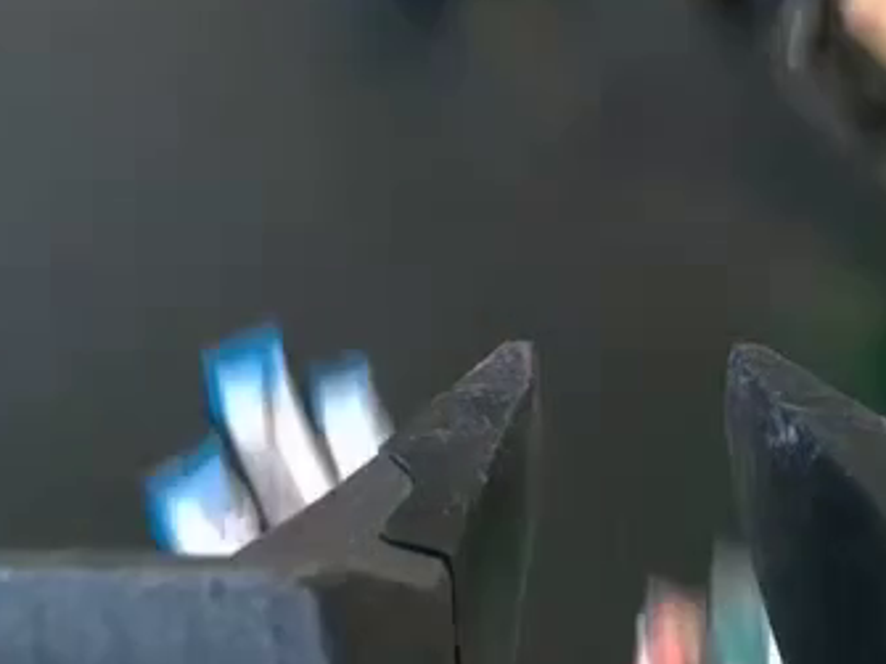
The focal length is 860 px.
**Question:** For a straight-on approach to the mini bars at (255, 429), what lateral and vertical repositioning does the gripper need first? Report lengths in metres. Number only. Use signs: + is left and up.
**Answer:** (+0.147, -0.151)

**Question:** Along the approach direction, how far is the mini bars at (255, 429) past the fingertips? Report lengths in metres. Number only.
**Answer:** 0.228

